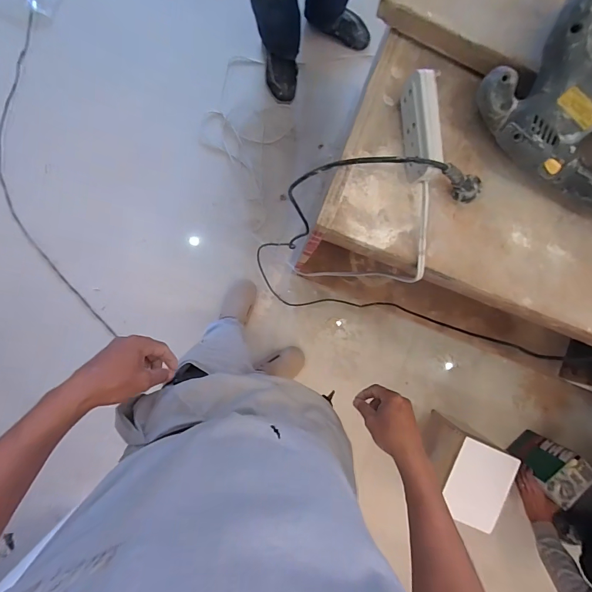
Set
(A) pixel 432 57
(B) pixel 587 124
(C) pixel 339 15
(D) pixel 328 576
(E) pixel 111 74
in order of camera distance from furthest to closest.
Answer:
(E) pixel 111 74 > (C) pixel 339 15 > (A) pixel 432 57 > (B) pixel 587 124 > (D) pixel 328 576

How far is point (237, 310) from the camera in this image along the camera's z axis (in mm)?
1230

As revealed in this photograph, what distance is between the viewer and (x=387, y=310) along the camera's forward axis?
1311 mm

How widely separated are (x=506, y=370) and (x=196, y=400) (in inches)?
49.02

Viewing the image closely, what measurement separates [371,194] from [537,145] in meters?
0.181

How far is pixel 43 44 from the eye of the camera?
1229 mm

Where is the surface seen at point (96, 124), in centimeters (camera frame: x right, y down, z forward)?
(-76.4, -65.4, 136.9)

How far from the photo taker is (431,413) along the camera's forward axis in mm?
1334

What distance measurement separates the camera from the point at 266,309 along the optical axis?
1329mm

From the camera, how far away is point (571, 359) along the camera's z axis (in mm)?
1164

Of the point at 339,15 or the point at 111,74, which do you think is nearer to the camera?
the point at 339,15

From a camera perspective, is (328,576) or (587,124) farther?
(587,124)

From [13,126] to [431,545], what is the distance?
1621 mm

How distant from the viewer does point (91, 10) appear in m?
1.235

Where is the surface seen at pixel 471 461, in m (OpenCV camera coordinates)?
(0.505, 0.476, 1.033)

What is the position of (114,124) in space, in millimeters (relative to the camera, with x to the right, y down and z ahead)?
(-709, -668, 1398)

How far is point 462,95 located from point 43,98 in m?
1.459

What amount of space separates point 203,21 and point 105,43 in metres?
0.365

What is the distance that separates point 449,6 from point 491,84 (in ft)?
0.415

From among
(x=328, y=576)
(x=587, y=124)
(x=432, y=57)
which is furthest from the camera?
(x=432, y=57)

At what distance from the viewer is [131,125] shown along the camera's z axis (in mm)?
1428

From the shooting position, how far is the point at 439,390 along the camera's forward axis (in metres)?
1.367
